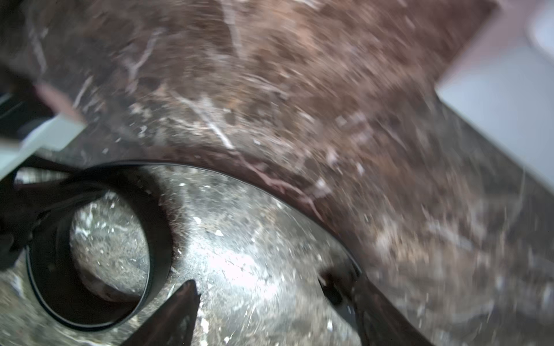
Q: left shift needed to align gripper with the strap at <160, 236>?
A: yes
Q: What's the along-axis gap between the gripper tips and the strap at <160, 236>? Tell me briefly.
A: 0.095 m in the pointing direction.
